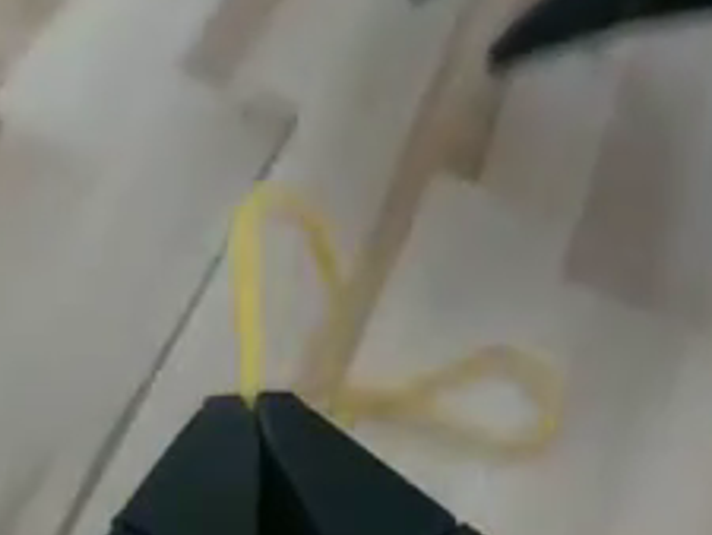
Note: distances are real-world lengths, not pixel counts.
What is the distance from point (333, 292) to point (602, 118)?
0.380 feet

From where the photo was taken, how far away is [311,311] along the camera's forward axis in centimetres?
28.4

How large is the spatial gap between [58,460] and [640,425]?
0.151m

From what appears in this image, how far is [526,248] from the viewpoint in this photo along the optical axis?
0.311 meters

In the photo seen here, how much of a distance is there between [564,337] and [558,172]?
0.059m

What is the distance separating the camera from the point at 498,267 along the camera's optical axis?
30.5 centimetres

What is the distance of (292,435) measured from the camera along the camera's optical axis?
0.311 feet

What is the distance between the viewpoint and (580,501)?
0.270 meters

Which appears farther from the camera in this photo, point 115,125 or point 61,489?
point 115,125

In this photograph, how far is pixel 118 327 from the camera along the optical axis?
0.880ft

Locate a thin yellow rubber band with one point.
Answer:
[251,283]

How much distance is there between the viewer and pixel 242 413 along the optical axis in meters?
0.101

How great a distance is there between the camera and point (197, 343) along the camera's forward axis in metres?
0.271

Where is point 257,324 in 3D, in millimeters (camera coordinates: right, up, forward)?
(-27, -15, 278)

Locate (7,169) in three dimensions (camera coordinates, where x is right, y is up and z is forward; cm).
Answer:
(-10.2, 2.9, 28.9)

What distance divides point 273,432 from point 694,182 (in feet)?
0.888

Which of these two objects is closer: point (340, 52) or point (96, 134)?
point (96, 134)

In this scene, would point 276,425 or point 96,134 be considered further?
point 96,134
